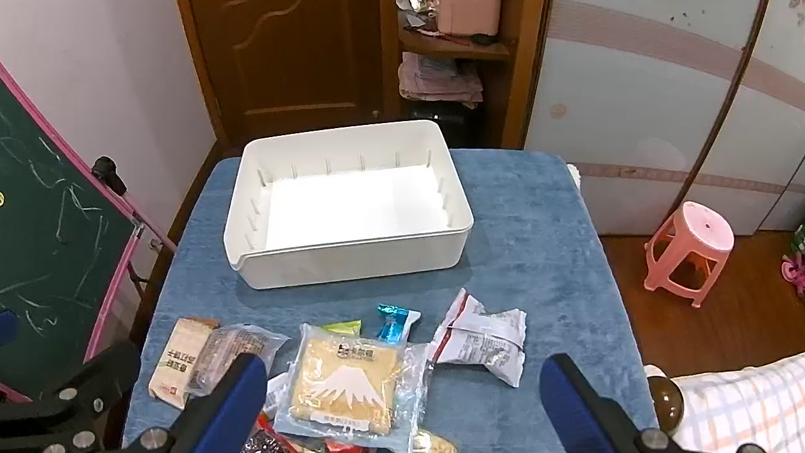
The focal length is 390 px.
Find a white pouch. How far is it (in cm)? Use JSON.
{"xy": [486, 337], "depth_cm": 42.6}
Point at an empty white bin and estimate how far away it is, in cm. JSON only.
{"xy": [351, 206], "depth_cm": 61.8}
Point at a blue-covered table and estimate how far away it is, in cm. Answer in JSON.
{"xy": [537, 257], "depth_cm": 54.9}
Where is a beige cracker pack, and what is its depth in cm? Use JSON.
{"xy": [181, 360], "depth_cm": 43.2}
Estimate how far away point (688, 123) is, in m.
1.032
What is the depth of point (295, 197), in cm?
63.4
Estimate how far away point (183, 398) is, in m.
0.402
